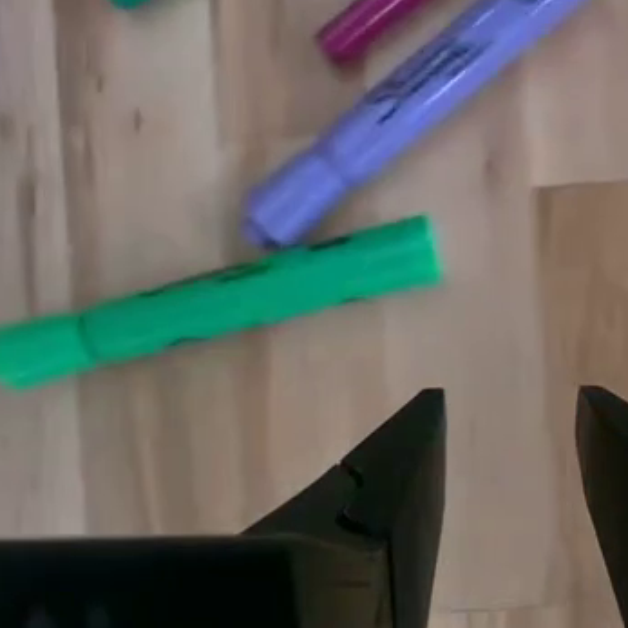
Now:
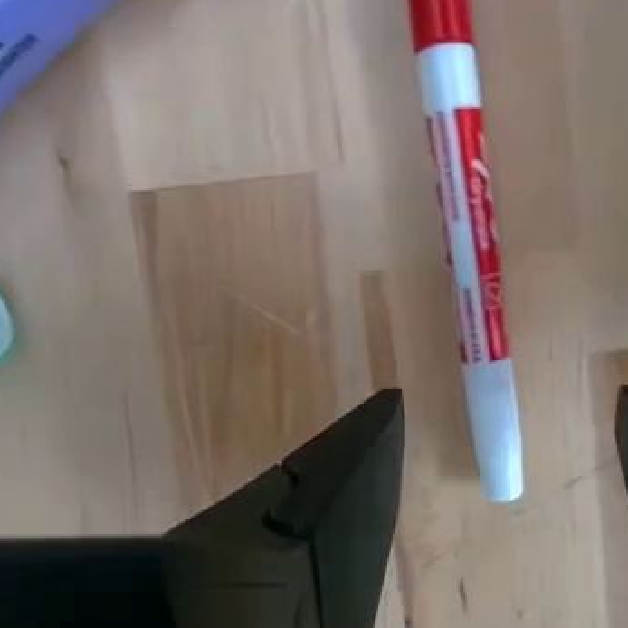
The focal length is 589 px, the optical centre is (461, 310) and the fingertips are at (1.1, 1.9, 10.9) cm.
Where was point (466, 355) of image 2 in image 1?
out of view
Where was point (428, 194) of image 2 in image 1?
out of view
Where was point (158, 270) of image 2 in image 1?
[548, 245]
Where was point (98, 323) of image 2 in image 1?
[501, 276]
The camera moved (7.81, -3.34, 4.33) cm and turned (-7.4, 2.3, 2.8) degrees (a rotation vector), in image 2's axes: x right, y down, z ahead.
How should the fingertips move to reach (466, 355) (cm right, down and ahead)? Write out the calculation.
In image 1: out of view, so can't triangulate
Depth ≈ 11.9 cm
Right of the camera = (x - centre x) × depth / focal length = (466 - 461) × 11.9 / 589 = 0.1 cm
Down from the camera = (y - centre y) × depth / focal length = (355 - 310) × 11.9 / 589 = 0.9 cm
Offset = (right, down, depth) - fingertips = (0.1, 0.9, 11.9) - (1.1, 1.9, 10.9) = (-1.0, -1.0, 1.0) cm
Between the fingers? maybe
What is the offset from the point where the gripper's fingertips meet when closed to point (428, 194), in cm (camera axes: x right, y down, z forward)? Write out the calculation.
In image 1: out of view, so can't triangulate
Depth ≈ 12.1 cm
Right of the camera = (x - centre x) × depth / focal length = (428 - 461) × 12.1 / 589 = -0.7 cm
Down from the camera = (y - centre y) × depth / focal length = (194 - 310) × 12.1 / 589 = -2.4 cm
Offset = (right, down, depth) - fingertips = (-0.7, -2.4, 12.1) - (1.1, 1.9, 10.9) = (-1.8, -4.3, 1.2) cm
Between the fingers? no
